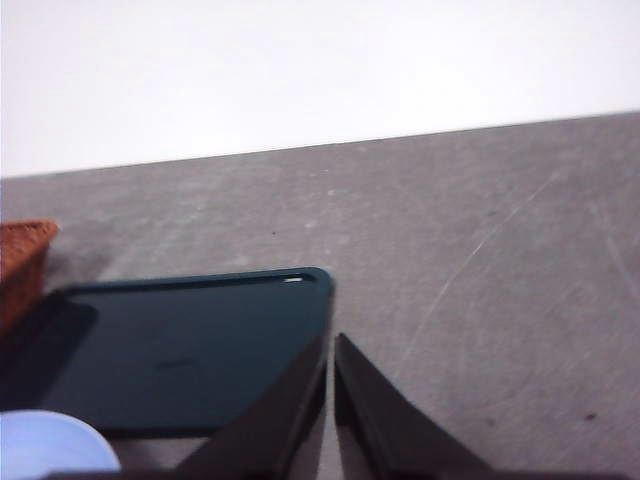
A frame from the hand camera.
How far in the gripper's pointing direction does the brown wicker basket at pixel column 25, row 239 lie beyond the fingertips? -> about 0.298m
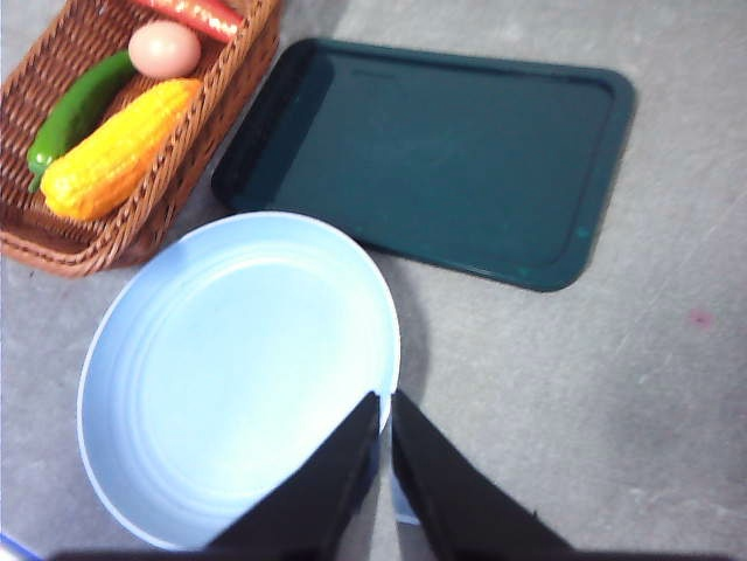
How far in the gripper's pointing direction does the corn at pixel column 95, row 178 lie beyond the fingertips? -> about 0.241m
